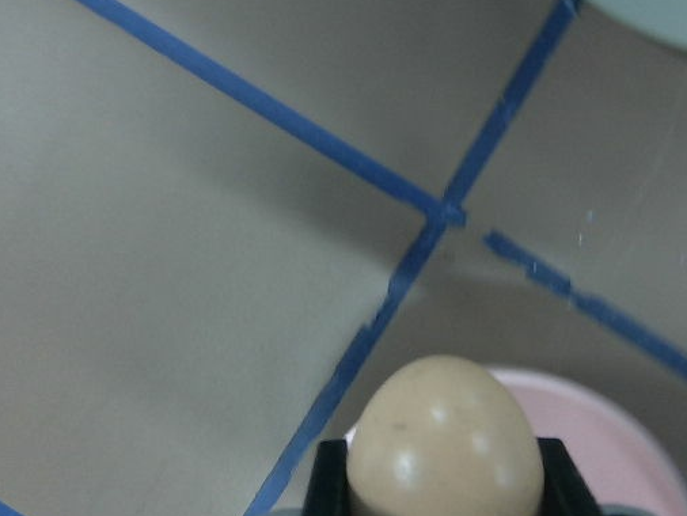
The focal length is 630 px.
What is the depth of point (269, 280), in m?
0.305
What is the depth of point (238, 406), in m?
0.311
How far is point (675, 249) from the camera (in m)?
0.293
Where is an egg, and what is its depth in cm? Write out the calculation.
Location: (444, 465)
Opposite edges: (348, 466), (541, 466)
Size in pixels = 541 − 348 = 193 px
True size ≈ 4.0 cm
Distance from the camera = focal length × true size ÷ size in pixels = 630 × 4.0 ÷ 193 = 13.1 cm
